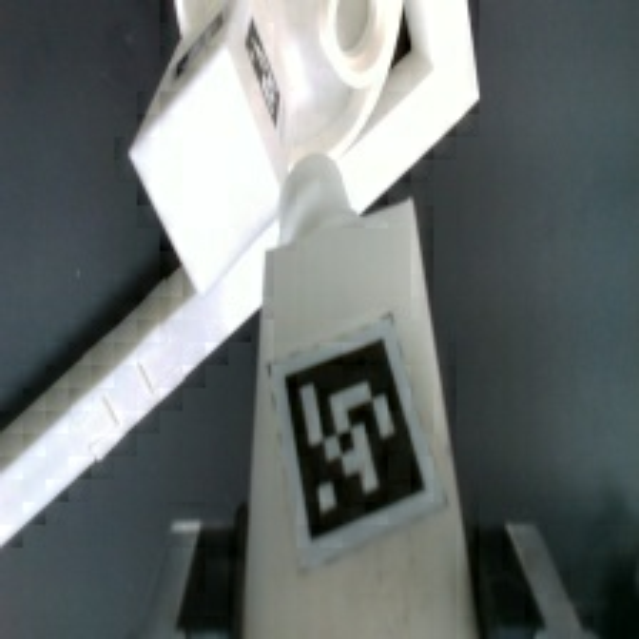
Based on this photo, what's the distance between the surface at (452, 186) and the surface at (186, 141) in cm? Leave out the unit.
17.8
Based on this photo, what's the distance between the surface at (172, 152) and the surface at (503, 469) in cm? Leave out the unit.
29.1
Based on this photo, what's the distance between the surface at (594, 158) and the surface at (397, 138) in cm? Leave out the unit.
15.1
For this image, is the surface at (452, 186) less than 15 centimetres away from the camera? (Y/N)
N
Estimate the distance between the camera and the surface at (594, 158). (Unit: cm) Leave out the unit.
28.9
